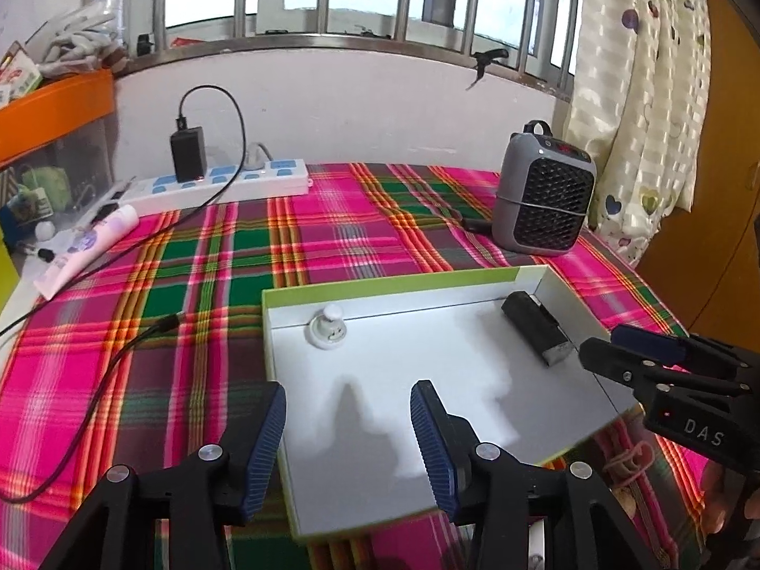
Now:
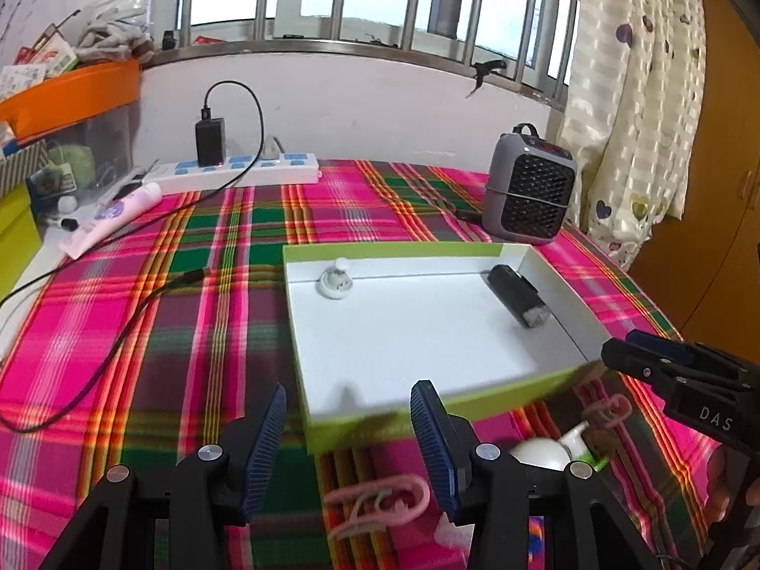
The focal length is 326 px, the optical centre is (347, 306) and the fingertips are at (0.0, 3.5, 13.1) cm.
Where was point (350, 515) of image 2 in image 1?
out of view
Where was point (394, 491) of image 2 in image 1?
out of view
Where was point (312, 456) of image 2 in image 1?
[305, 548]
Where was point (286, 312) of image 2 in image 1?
[271, 368]
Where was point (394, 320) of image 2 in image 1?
[396, 372]
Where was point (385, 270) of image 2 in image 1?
[383, 307]
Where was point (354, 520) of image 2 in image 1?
out of view
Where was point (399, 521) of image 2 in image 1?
out of view
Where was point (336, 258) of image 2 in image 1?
[325, 301]
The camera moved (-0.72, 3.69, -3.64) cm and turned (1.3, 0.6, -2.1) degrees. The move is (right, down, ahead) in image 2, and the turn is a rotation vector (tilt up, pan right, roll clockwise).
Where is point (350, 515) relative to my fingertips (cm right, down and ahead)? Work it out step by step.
Same point in image 1: out of view, so can't triangulate
Depth by eye ~ 12.5 cm
Right of the camera ~ 0.1 cm
Down from the camera ~ 9.4 cm
From the fingertips = (right, down, depth) - fingertips = (0.1, 9.4, 12.5) - (0.0, 3.5, 13.1) = (0.1, 5.9, -0.6) cm
Would the fingertips close on that exact spot? no
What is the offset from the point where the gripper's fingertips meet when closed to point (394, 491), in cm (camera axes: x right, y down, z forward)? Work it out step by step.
Same point in image 1: out of view, so can't triangulate
Depth by eye ~ 13.6 cm
Right of the camera ~ 2.2 cm
Down from the camera ~ 8.8 cm
From the fingertips = (right, down, depth) - fingertips = (2.2, 8.8, 13.6) - (0.0, 3.5, 13.1) = (2.2, 5.3, 0.5) cm
Would the fingertips close on that exact spot? no
